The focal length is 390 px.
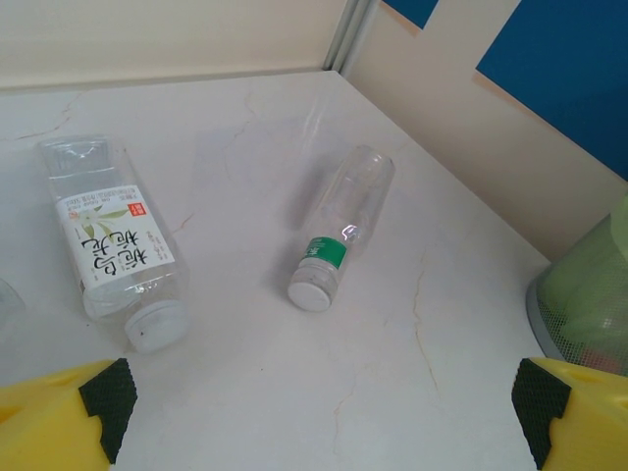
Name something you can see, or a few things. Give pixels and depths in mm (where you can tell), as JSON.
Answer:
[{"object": "green band", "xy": [327, 251]}, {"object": "white label", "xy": [113, 255], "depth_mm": 266}]

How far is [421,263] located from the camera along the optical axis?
0.45 m

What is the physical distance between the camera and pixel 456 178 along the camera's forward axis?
654mm

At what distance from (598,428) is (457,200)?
52.7 cm

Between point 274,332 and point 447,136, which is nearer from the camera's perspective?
point 274,332

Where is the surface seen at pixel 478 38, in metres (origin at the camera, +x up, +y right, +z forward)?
(0.289, 0.241, 0.562)

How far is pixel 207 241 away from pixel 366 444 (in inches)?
8.60

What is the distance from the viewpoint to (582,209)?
0.54 m

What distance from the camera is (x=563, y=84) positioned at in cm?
50.7

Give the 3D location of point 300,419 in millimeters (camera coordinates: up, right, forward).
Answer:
(-137, -10, 286)

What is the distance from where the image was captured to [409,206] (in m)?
0.51

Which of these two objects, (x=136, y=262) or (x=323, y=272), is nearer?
(x=136, y=262)

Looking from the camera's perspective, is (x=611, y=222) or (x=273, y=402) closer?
(x=273, y=402)

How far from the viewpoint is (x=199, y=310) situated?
0.31 meters

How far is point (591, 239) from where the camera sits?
0.41m

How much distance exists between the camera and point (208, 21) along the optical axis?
51.4 cm

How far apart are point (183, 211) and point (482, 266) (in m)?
0.36

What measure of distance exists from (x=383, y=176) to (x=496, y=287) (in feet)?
0.65
